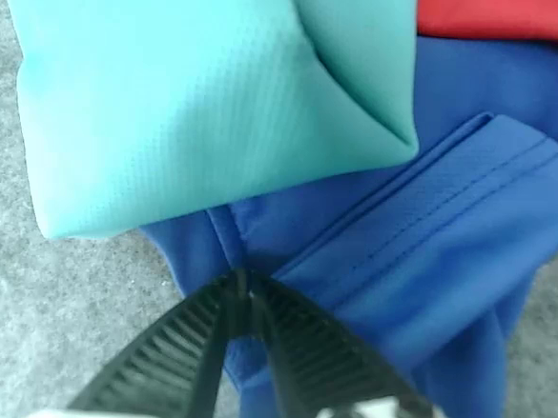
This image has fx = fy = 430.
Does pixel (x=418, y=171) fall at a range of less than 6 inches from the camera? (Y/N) Y.
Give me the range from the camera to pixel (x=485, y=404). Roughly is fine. Pixel (x=485, y=404) sits about 5 inches away.
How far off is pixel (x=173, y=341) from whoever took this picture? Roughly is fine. Depth: 4 inches.
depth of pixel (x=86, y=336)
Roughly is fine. Roughly 6 inches.
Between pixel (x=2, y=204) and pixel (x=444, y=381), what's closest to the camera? It's pixel (x=444, y=381).
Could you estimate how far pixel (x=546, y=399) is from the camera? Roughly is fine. The depth is 6 inches.
